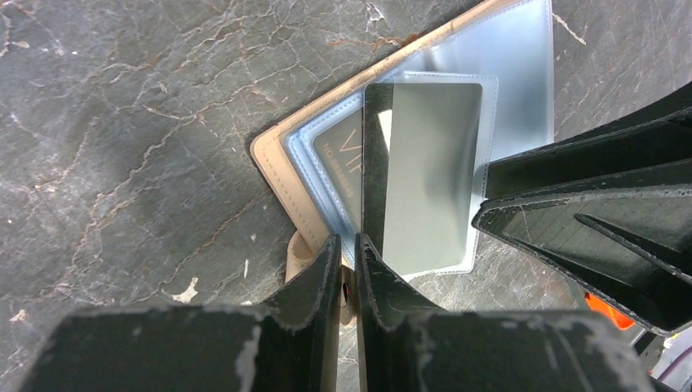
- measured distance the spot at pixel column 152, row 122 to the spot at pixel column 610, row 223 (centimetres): 16.1
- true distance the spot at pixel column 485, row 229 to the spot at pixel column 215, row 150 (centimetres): 10.8
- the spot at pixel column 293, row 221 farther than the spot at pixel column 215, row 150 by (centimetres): 2.3
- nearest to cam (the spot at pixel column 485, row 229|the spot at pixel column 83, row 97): spot at pixel column 83, row 97
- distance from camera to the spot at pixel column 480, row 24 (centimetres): 16.7
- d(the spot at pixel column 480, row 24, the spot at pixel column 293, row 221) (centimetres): 12.7
